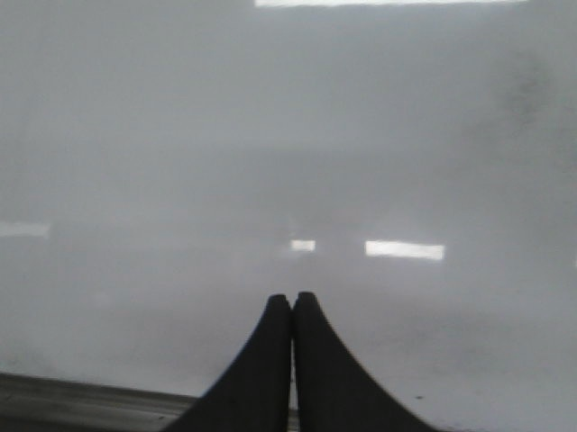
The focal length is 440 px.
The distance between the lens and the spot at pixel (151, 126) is 19.8 cm.
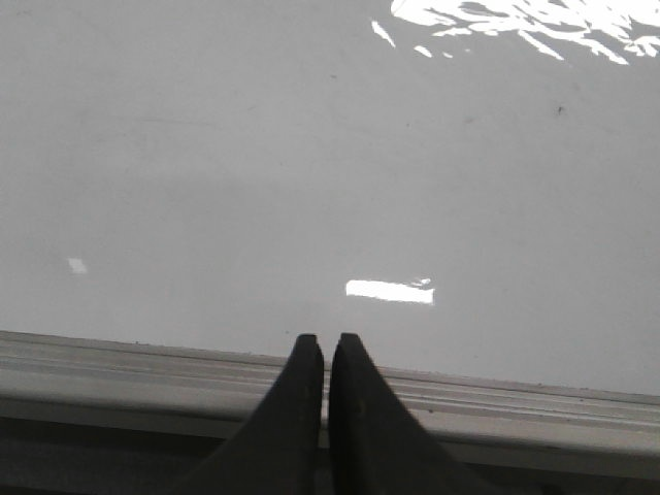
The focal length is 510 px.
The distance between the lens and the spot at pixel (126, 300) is 16.8 cm.
